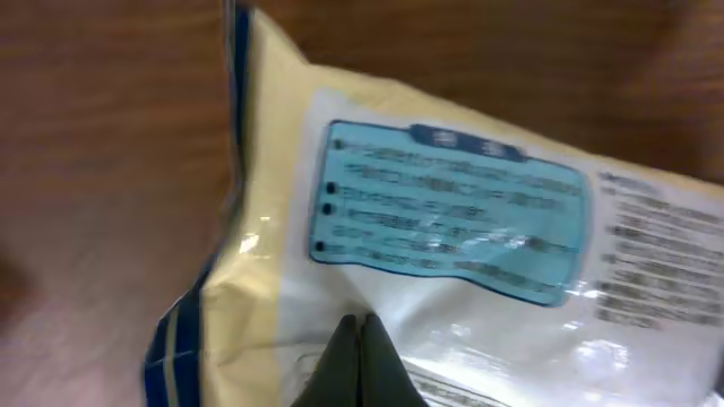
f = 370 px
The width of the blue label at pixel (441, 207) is 3.5 centimetres.
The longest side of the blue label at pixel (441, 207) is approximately 6.9 centimetres.
